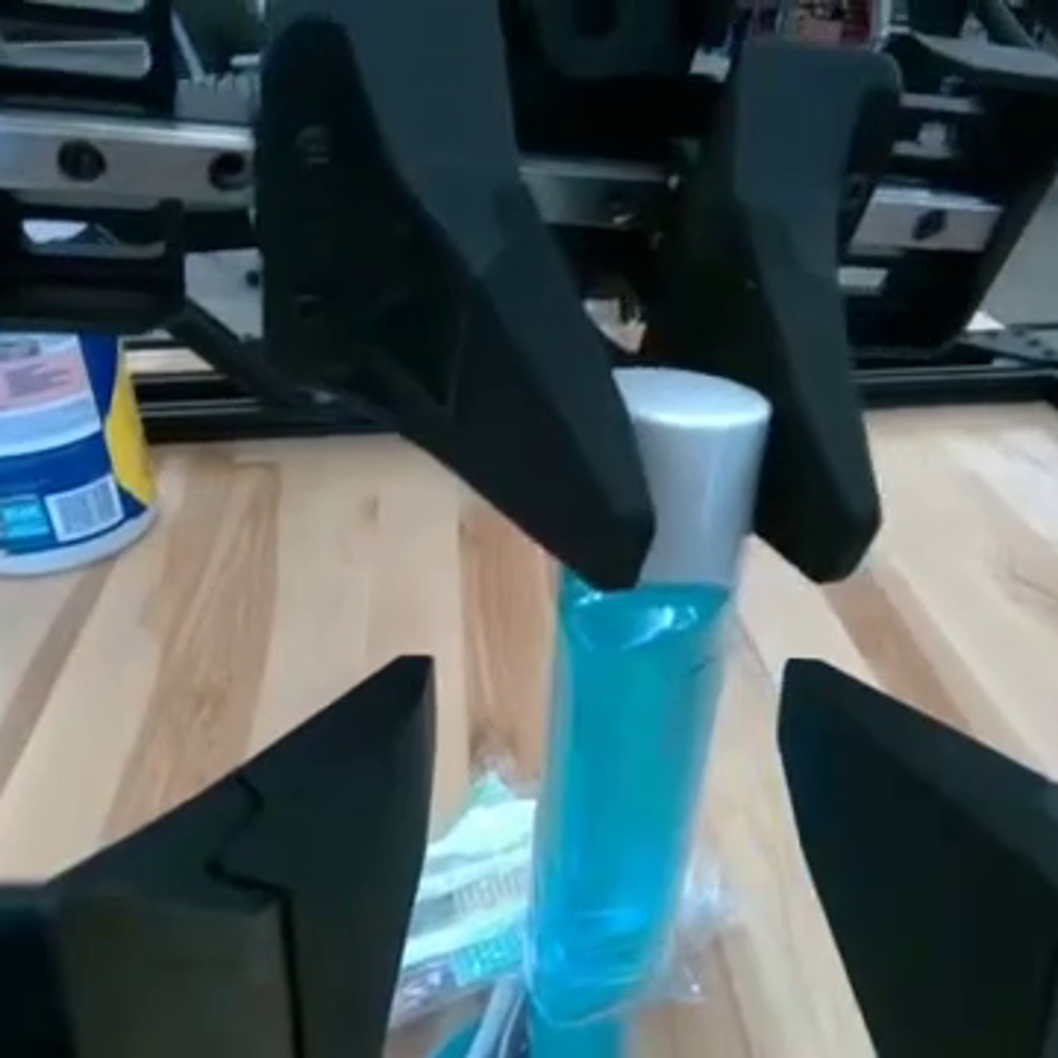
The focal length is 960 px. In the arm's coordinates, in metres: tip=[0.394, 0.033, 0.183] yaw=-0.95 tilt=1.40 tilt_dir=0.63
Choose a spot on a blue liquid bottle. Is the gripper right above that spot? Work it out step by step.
Blue liquid bottle: pixel (636, 739)
Going straight down, the gripper lands at: (611, 697)
Error right in the picture: about 0.003 m
Error up in the picture: about 0.001 m
Picture right, in the arm's axes = (cos(yaw), sin(yaw)) = (cos(-0.95), sin(-0.95)) = (0.582, -0.813)
Picture up, in the arm's axes = (-sin(yaw), cos(yaw)) = (0.813, 0.582)
Move = error right * picture right + error up * picture up = 0.003 * (0.582, -0.813) + 0.001 * (0.813, 0.582) = (0.003, -0.002) m
Goal = tip + move = (0.394, 0.033) + (0.003, -0.002) = (0.397, 0.031) m
Distance to move = sqrt(0.003^2 + (-0.002)^2) = 0.004 m
Lined up (within 0.02 m)? 0.004 < 0.02, so yes
